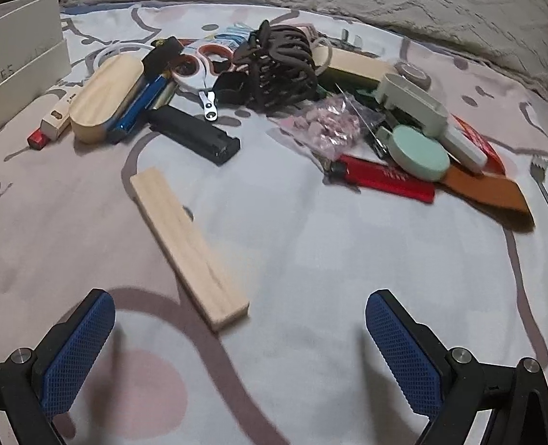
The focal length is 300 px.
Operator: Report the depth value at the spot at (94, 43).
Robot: around 0.329 m
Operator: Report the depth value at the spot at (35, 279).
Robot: around 0.120 m
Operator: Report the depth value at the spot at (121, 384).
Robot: around 0.099 m
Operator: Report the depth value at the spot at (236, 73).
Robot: around 0.217 m
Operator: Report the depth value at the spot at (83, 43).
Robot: around 0.328 m
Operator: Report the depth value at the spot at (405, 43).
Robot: around 0.328 m
